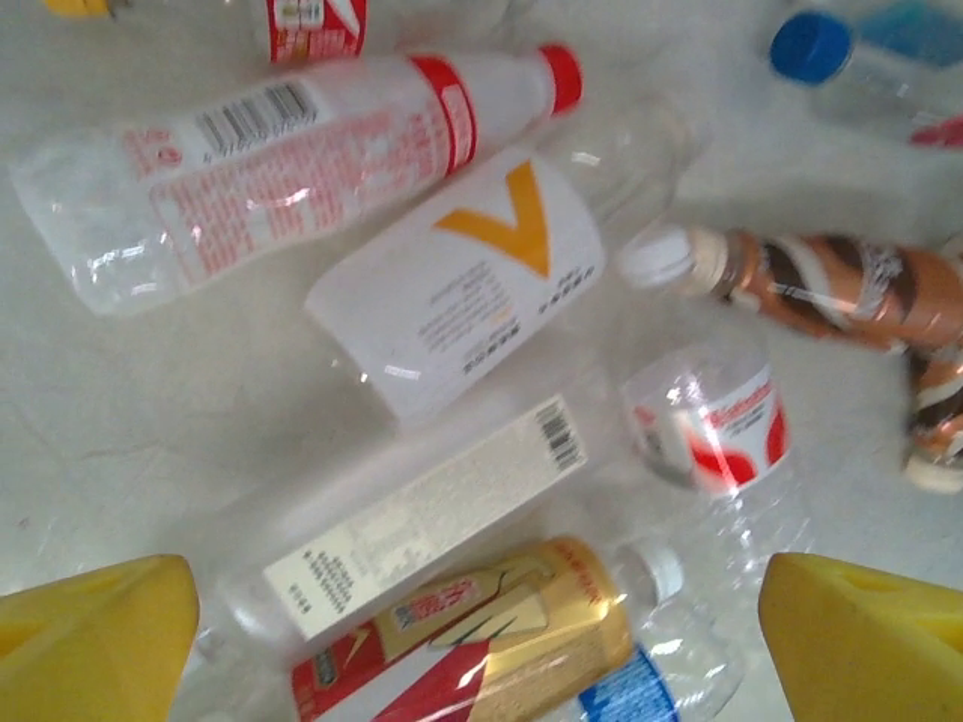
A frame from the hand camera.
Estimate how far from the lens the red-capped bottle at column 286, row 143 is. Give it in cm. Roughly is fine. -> Somewhere near 18 cm.
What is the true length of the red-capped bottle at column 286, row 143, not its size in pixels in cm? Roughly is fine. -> Approximately 20 cm.
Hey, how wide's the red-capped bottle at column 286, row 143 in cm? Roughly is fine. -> 5 cm wide.
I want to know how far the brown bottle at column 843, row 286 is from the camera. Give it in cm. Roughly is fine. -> The camera is 28 cm from the brown bottle at column 843, row 286.
